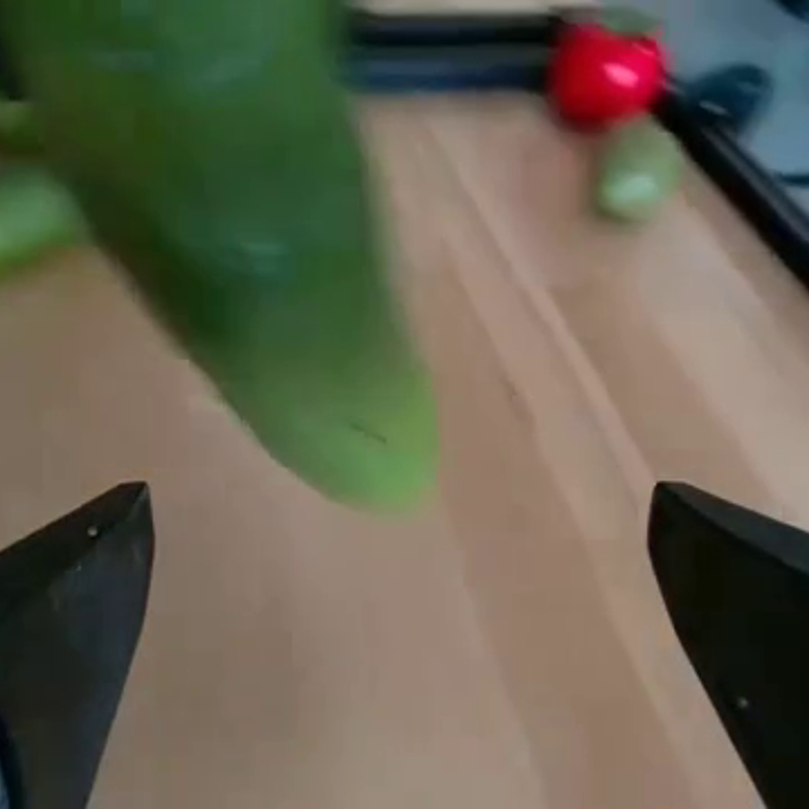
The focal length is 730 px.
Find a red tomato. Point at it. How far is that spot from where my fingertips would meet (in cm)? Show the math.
Where the fingertips would meet: at (401, 529), depth ≈ 10.9 cm
Red tomato: at (610, 66), depth ≈ 44.1 cm
Ahead = object depth - fingertip depth = 44.1 - 10.9 = 33.2 cm
Right of the fingertips ≈ 16.0 cm
Down from the fingertips ≈ -22.4 cm
Total distance = sqrt(ahead^2 + right^2 + down^2) = sqrt(33.2^2 + 16.0^2 + (-22.4)^2) = 43.1 cm
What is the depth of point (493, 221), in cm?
41.2
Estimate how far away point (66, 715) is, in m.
0.08
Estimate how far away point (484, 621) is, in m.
0.26
